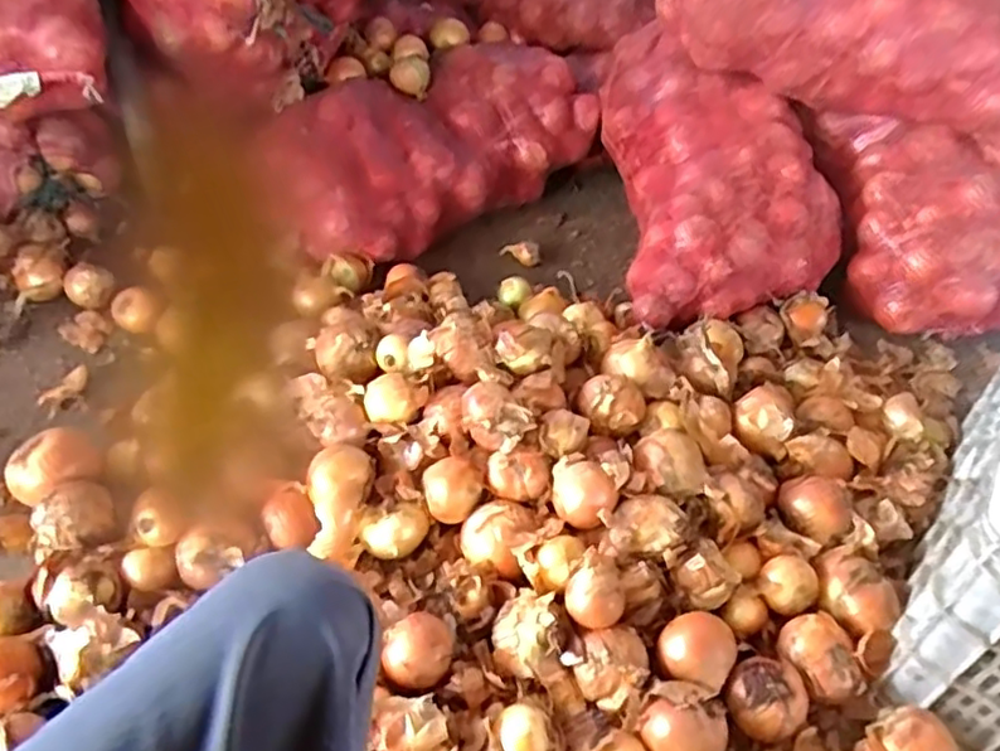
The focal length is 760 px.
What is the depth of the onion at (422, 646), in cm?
81.9
